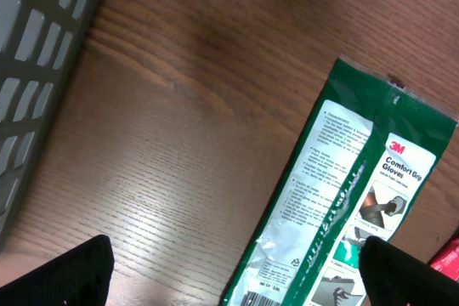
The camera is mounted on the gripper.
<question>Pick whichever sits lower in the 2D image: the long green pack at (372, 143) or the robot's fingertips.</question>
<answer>In the 2D image, the robot's fingertips appear lower than the long green pack at (372, 143).</answer>
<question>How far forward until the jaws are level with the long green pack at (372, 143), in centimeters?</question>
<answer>It's 16.1 centimeters.</answer>
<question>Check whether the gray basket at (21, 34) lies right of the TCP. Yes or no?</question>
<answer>no</answer>
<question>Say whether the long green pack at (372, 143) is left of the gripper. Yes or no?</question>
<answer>no</answer>
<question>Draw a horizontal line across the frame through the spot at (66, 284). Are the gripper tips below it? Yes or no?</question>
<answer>No.</answer>
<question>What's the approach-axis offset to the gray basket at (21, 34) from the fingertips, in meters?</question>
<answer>Still 0.076 meters.</answer>
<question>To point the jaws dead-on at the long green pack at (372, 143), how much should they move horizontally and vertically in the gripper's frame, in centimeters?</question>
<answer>Move 12.8 centimeters to the right and 3.0 centimeters down.</answer>
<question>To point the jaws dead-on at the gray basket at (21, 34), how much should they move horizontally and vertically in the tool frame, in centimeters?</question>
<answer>The sideways and vertical offset from the gripper's axis to the gray basket at (21, 34) is 10.4 centimeters to the left and 6.6 centimeters up.</answer>
